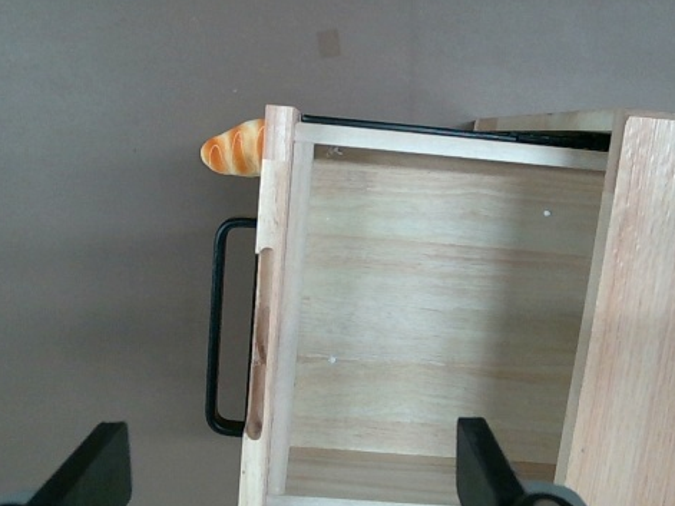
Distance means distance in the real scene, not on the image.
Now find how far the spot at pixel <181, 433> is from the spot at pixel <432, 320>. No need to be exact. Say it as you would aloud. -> forty centimetres
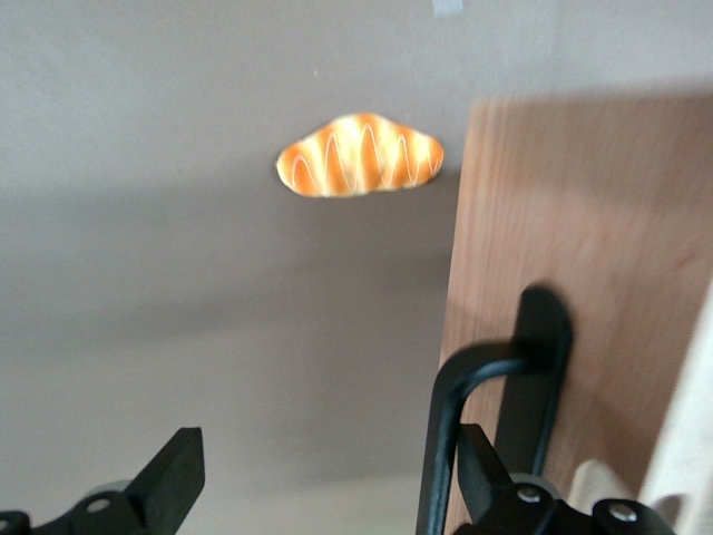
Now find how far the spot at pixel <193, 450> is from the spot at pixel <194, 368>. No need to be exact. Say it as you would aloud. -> twenty-nine centimetres
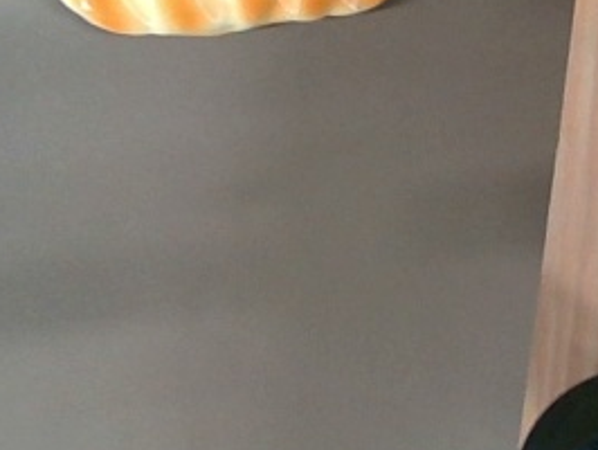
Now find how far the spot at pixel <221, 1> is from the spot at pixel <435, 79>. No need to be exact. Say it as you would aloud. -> ten centimetres
